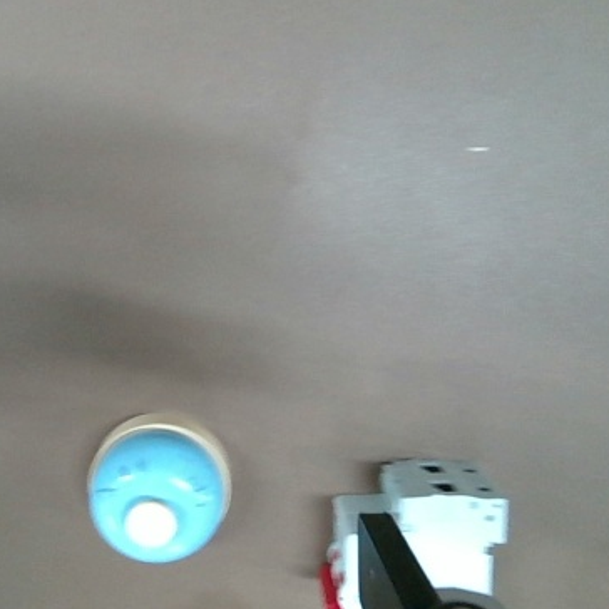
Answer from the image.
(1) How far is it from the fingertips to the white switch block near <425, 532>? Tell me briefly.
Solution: Measured from the fingertips, the white switch block near <425, 532> is 151 mm away.
